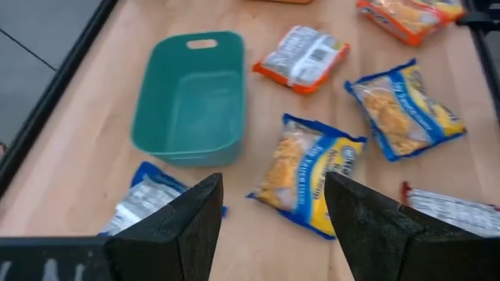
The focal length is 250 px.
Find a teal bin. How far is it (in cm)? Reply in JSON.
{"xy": [191, 97], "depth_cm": 43.7}
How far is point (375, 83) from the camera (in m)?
0.364
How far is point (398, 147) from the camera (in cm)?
32.0
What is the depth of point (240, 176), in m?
0.363
